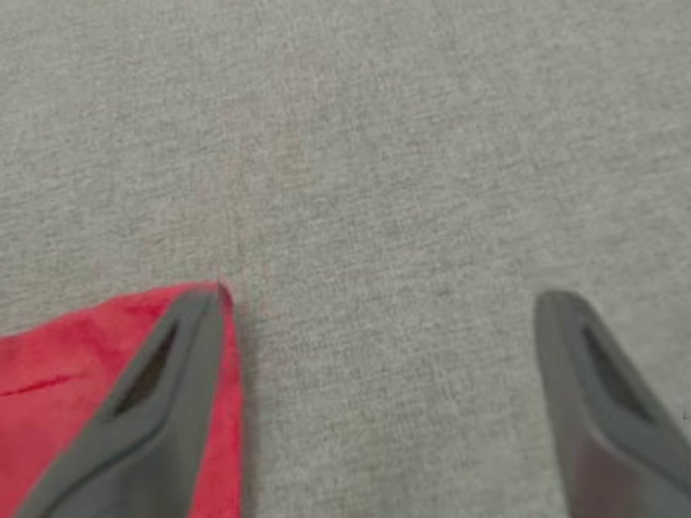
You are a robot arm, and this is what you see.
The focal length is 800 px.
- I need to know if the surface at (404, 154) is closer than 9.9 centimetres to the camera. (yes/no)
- No.
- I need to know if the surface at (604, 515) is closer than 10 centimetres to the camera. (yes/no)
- Yes.
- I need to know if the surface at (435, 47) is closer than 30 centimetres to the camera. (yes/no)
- Yes.
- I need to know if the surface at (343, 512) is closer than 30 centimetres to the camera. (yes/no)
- Yes.
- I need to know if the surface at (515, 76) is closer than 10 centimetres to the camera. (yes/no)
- No.
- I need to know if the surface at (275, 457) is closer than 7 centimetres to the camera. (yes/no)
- No.
